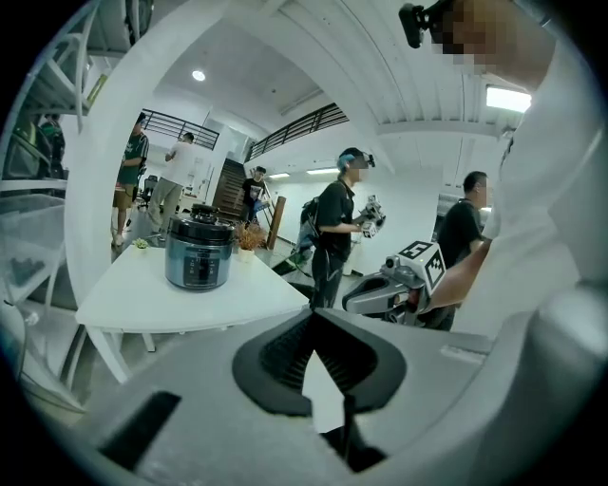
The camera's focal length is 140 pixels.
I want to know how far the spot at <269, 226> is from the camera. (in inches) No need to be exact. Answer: About 137 inches.
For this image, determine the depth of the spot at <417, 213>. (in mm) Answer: About 2443 millimeters.
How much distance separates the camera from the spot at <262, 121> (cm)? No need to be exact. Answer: About 459 centimeters.
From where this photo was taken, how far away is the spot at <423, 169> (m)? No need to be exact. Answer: About 2.35 meters.
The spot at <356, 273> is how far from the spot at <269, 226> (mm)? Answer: About 2387 millimeters.
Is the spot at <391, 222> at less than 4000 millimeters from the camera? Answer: Yes.
